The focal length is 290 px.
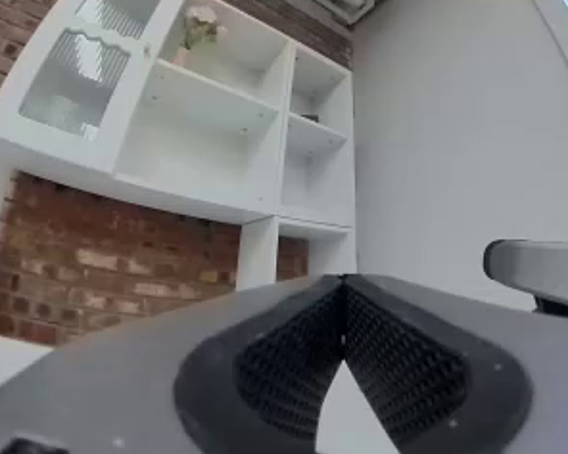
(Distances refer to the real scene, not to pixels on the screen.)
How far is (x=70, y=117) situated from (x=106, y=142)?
3.99 inches

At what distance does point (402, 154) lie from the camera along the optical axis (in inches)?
45.98

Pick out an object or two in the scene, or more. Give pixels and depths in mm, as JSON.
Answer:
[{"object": "white shelf", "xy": [229, 138], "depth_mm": 1023}]

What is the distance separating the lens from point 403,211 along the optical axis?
1.143 metres

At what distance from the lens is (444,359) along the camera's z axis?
6.7cm

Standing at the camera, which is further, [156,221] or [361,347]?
[156,221]

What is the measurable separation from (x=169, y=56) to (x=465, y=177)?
109.2 centimetres

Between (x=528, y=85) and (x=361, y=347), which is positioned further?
(x=528, y=85)

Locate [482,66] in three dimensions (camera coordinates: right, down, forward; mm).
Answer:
(770, -584, 830)

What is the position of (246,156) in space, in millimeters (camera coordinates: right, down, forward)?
(-137, -245, 1020)

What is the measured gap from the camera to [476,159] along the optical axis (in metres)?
0.876

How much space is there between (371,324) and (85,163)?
661 mm

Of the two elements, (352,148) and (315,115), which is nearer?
(352,148)

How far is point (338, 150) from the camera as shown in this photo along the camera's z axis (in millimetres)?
1026

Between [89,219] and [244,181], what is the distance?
1.638ft

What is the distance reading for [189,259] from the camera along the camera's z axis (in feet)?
3.240

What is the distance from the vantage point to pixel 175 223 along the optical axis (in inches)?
38.31

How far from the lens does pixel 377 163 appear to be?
1.294m
